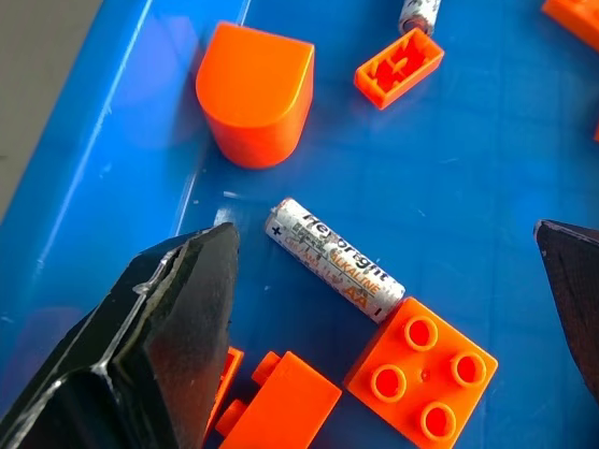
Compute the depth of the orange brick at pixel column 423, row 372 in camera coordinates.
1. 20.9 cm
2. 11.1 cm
2
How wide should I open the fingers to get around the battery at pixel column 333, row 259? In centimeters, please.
1.3 cm.
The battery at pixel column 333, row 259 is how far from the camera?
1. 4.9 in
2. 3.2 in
1
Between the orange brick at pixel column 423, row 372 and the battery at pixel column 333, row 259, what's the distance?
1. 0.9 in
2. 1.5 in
2
